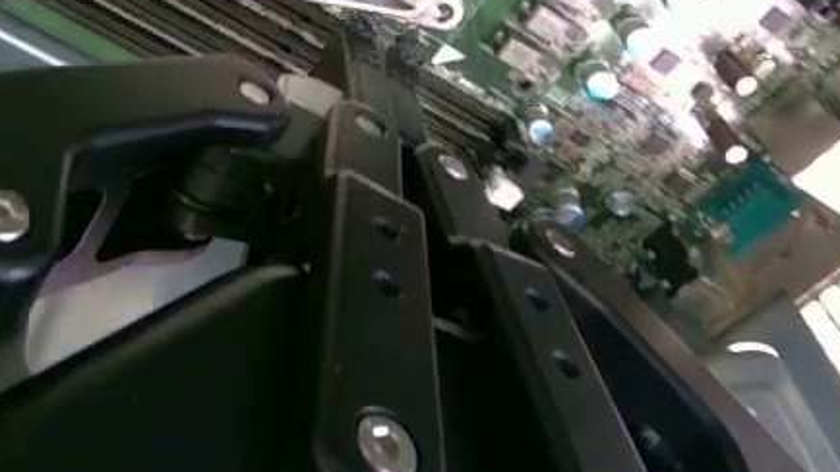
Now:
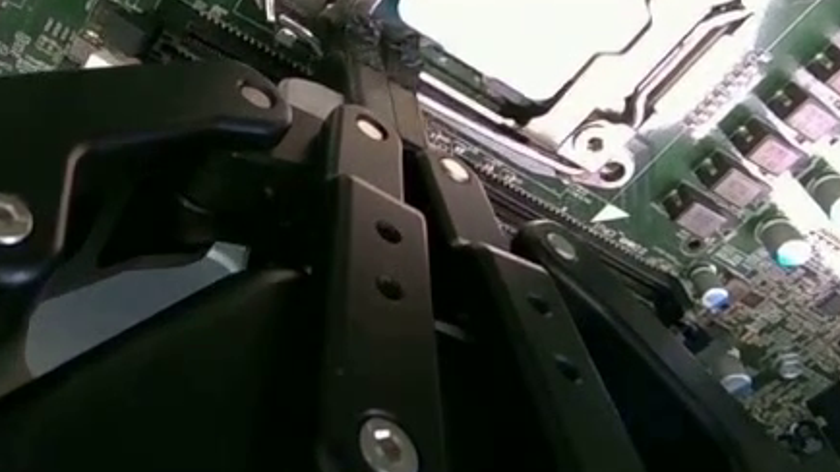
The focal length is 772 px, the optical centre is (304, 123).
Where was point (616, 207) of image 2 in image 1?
[452, 49]
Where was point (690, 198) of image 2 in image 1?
[509, 36]
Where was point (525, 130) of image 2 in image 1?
out of view
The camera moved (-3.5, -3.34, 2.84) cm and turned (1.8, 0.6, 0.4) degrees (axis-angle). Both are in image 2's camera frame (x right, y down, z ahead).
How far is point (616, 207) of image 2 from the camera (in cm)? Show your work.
In image 1: (452, 49)
Lens distortion: small
With the camera's turn undone = (452, 49) rotated by (-1.8, -0.6, -0.4) degrees = (443, 73)
Disparity in x = 443 - 616 = -173 px
Pixels from centre = 443 - 304 = 139 px
Depth = (focal length · move right - pixels from centre · move ahead) / disparity = (772 · (-3.5) - 139 · 2.84) / (-173) = (-2702 - 394.76) / (-173) = -3096.76 / (-173) = 17.9 cm
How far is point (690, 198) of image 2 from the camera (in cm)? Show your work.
In image 1: (509, 36)
Lens distortion: small
With the camera's turn undone = (509, 36) rotated by (-1.8, -0.6, -0.4) degrees = (499, 59)
Disparity in x = 499 - 690 = -191 px
Pixels from centre = 499 - 304 = 195 px
Depth = (focal length · move right - pixels from centre · move ahead) / disparity = (772 · (-3.5) - 195 · 2.84) / (-191) = (-2702 - 553.8) / (-191) = -3255.8 / (-191) = 17.0 cm
